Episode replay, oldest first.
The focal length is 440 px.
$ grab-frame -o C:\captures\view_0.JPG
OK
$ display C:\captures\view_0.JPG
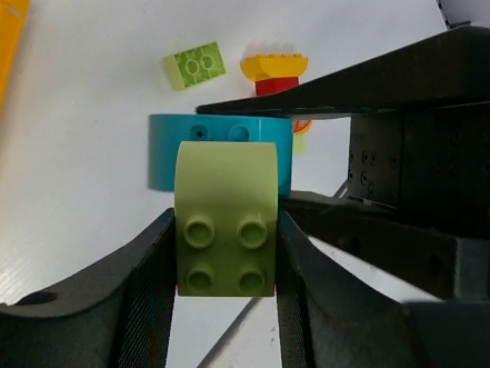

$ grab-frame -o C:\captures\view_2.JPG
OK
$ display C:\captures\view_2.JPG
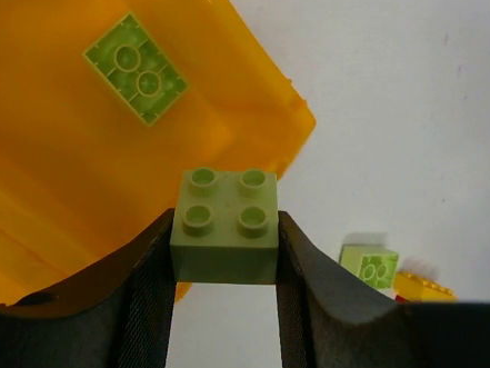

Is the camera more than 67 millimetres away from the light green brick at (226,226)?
yes
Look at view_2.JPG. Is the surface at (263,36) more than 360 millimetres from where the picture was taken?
no
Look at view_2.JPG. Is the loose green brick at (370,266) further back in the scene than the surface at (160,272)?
yes
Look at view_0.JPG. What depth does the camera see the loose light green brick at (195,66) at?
379 millimetres
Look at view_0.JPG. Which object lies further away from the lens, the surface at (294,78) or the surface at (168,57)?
the surface at (294,78)
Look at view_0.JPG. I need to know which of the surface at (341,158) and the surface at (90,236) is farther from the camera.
the surface at (341,158)
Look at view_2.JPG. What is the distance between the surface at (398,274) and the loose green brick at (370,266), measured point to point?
63 millimetres
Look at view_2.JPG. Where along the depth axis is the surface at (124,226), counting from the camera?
244 millimetres
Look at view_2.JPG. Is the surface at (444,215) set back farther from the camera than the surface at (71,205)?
yes
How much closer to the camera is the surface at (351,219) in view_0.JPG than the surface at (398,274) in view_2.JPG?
245 millimetres
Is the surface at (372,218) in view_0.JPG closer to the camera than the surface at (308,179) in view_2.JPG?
yes
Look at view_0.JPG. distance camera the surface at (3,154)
315 millimetres
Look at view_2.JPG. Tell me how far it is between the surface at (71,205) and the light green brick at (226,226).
124 millimetres
